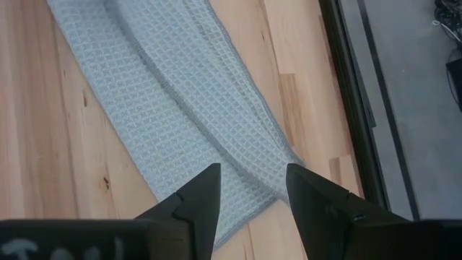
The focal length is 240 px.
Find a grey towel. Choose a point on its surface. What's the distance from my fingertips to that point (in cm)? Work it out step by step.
Where the fingertips would meet: at (254, 171), depth ≈ 10.9 cm
Grey towel: at (178, 96), depth ≈ 24.0 cm
Forward = object depth - fingertip depth = 24.0 - 10.9 = 13.1 cm
Right of the fingertips ≈ -6.5 cm
Down from the fingertips ≈ -5.4 cm
Distance = sqrt(forward^2 + right^2 + down^2) = sqrt(13.1^2 + (-6.5)^2 + (-5.4)^2) = 15.6 cm
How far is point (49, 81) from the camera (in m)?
0.20
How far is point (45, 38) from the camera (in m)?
0.20
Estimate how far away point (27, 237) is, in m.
0.04
